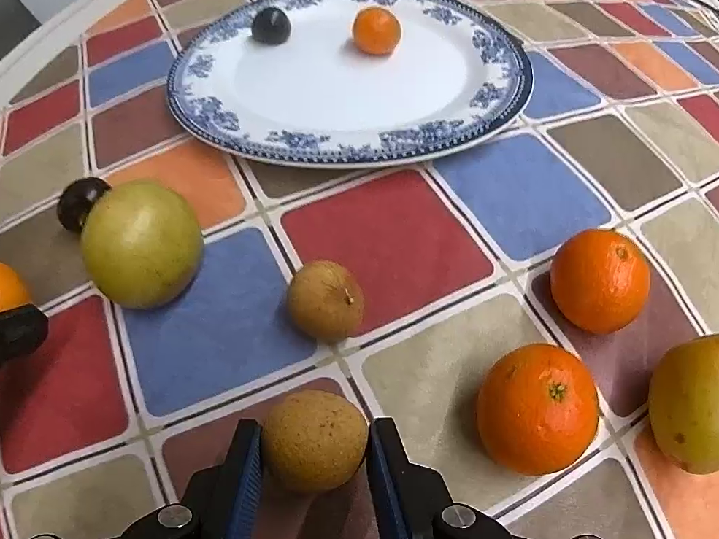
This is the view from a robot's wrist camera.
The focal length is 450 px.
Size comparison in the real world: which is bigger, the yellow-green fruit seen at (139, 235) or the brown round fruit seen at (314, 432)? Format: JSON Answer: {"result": "yellow-green fruit"}
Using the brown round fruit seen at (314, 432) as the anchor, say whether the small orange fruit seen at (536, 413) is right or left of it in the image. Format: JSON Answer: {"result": "right"}
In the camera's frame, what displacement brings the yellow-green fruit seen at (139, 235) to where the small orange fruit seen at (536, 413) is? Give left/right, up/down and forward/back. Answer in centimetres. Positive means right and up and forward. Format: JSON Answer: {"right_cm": 12.4, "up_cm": -5.6, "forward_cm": -3.6}
